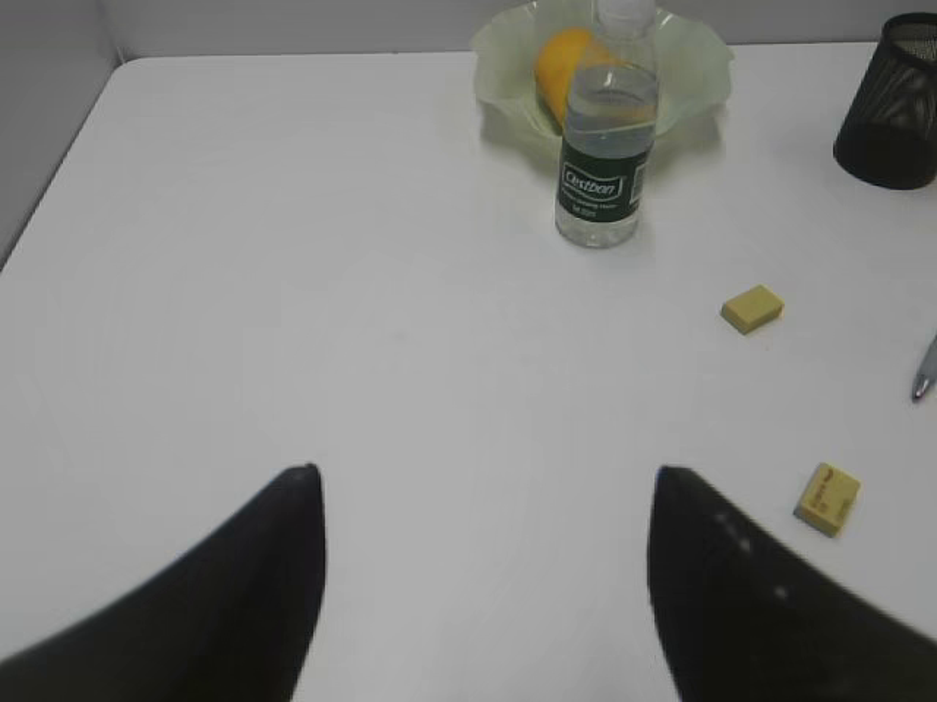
To line the yellow eraser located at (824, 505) up vertically with the bottle located at (612, 91) in the picture, must the yellow eraser slide to the left?
yes

Someone directly behind the camera, looking where it looks, wants to face the yellow eraser. Should they turn left or right?
right

Were the photo reflected across its vertical midline, where would the bottle located at (612, 91) end up, right or left?
left

